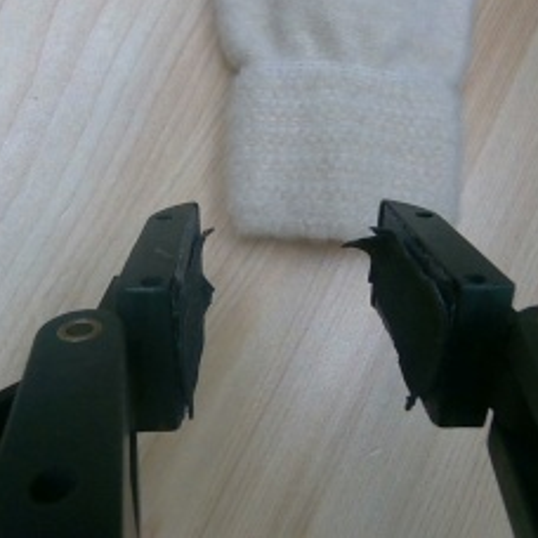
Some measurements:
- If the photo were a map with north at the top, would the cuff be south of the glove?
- yes
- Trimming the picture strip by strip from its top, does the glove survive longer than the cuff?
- no
